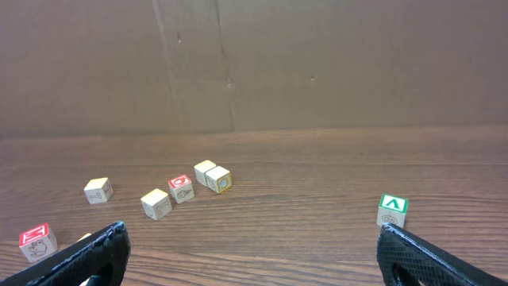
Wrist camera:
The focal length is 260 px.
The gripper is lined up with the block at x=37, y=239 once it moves 28 centimeters to the left and 18 centimeters down.
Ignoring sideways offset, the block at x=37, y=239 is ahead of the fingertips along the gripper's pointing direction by 17 centimeters.
